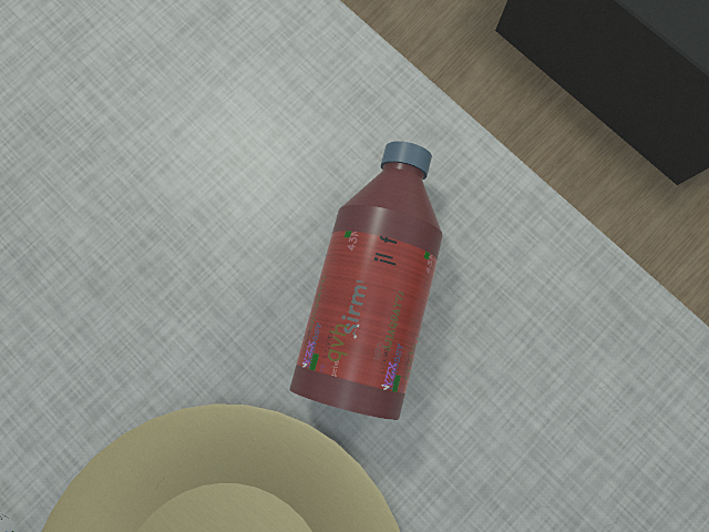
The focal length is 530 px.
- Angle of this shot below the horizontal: 80°
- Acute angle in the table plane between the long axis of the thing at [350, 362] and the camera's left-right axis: 75°
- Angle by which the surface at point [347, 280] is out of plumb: 63°
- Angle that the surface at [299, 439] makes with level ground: 11°
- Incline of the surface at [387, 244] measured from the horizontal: 3°
